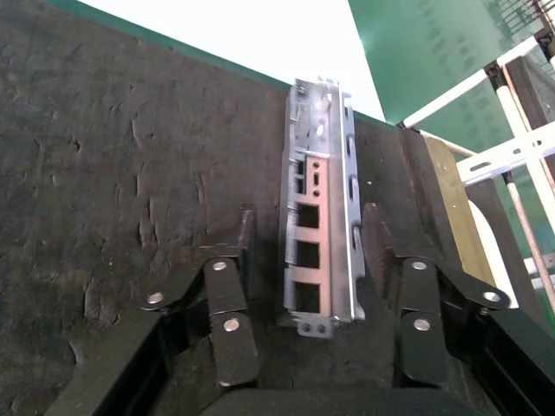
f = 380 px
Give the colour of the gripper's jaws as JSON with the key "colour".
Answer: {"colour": "black"}
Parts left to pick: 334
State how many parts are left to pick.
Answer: 334 parts
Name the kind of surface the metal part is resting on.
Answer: It is on a dark, scuffed surface.
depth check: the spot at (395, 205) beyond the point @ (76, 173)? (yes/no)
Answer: yes
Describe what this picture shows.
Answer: A long, silvery metal bracket with rectangular cutouts lies between the two black jaws of a gripper, with a white panel, a green floor and a white tubular frame beyond it.
